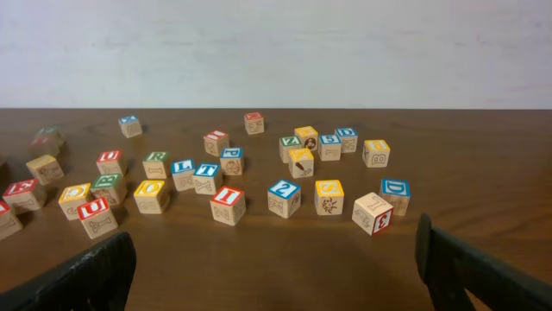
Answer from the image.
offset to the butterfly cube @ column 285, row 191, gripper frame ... 0.012 m right; 0.105 m down; 0.210 m forward
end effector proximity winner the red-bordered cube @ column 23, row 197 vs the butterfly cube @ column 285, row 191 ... butterfly cube
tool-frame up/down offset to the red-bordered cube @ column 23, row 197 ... 0.123 m down
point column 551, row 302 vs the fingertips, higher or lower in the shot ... lower
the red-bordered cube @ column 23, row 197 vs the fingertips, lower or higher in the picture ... higher
